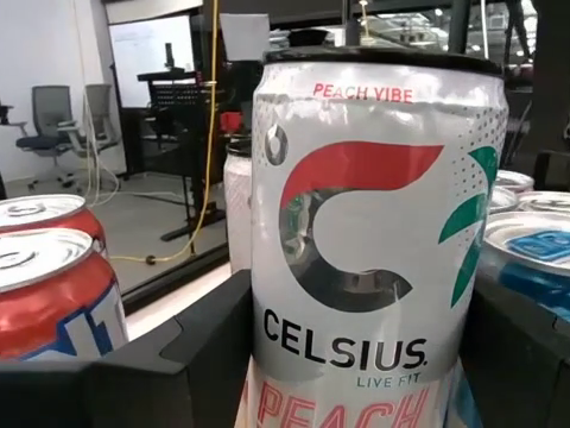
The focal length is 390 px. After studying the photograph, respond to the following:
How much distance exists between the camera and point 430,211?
0.068 meters

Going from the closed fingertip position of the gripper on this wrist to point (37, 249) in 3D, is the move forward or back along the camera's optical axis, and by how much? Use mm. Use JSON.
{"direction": "forward", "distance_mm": 44}

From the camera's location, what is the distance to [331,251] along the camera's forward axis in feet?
0.235

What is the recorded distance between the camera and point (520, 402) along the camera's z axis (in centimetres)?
6.3

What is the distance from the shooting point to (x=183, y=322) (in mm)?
73

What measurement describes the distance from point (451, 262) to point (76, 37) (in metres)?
4.444

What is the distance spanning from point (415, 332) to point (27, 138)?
431.7 centimetres

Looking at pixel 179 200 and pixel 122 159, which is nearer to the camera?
pixel 179 200

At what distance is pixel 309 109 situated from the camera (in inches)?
2.65

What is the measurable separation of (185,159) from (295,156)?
2.573 metres

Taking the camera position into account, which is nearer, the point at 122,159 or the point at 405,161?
the point at 405,161

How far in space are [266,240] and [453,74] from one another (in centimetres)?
4.6

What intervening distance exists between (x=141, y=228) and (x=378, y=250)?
306.7cm

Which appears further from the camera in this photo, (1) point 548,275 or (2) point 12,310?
(2) point 12,310

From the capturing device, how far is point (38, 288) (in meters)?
0.131

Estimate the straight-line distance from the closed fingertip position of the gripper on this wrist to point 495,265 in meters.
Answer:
0.049

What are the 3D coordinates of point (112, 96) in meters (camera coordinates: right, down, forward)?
(-1.684, -1.146, 3.869)

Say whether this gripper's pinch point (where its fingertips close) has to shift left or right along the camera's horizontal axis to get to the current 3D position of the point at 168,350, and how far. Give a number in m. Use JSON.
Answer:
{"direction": "left", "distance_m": 0.036}

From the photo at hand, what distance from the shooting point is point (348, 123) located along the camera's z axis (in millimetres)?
65

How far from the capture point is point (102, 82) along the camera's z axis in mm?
3913

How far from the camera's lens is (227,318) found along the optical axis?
0.076m

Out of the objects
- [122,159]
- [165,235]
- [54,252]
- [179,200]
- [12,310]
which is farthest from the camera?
[122,159]

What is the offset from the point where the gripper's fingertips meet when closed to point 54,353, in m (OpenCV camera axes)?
(-0.094, 0.027, 0.024)

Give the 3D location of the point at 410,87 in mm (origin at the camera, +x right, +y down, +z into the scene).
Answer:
(21, -21, 63)

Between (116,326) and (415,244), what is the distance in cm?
12.9

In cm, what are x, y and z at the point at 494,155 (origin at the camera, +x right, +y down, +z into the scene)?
(4.0, -1.1, 7.1)

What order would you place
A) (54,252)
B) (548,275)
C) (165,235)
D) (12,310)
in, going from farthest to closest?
(165,235) → (54,252) → (12,310) → (548,275)
